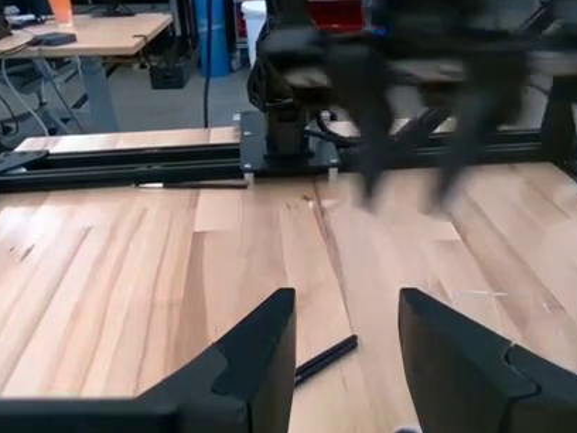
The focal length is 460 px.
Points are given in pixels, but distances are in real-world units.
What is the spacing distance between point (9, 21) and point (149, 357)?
6.640 ft

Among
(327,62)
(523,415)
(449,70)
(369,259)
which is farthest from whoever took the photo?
(369,259)

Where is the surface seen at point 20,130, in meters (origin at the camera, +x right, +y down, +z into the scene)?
(-1.390, -0.443, 2.441)

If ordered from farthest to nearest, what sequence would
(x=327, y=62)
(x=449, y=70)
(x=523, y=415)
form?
(x=327, y=62) → (x=449, y=70) → (x=523, y=415)

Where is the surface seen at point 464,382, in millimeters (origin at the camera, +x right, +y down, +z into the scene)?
(27, 26, 68)

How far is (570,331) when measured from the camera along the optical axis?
35.6 cm

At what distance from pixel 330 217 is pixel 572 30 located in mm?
340

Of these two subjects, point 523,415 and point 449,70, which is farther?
point 449,70

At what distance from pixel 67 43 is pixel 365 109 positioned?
172.6cm

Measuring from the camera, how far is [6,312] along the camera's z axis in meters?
0.397

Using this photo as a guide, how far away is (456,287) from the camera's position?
406 mm

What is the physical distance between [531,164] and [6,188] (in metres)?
0.684

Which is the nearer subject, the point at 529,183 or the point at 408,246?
the point at 408,246

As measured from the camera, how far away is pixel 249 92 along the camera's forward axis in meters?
0.571

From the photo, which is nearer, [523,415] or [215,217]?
[523,415]

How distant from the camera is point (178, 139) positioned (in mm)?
694

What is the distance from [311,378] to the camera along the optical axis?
1.073 feet

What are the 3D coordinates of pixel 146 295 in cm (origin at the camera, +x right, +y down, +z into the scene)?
(-12.6, 7.0, 41.1)

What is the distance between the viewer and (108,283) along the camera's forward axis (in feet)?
1.398

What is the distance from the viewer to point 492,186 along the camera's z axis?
1.860ft

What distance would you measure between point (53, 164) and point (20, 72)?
2130 mm

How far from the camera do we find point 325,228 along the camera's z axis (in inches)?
19.54

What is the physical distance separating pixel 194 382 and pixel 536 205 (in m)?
0.553
